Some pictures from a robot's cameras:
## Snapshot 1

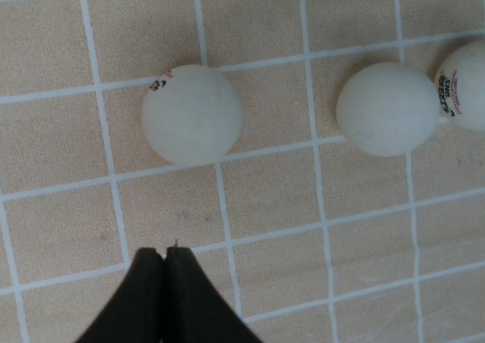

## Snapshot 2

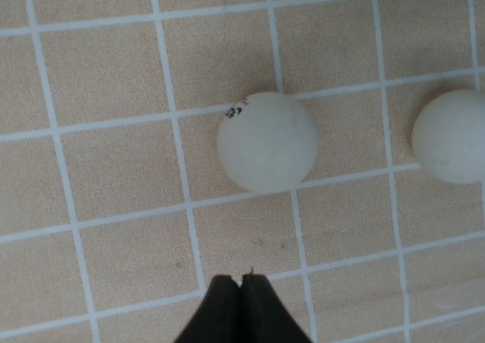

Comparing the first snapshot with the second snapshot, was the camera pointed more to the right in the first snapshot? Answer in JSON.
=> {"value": "yes"}
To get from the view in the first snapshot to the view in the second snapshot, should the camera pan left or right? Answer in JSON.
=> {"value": "left"}
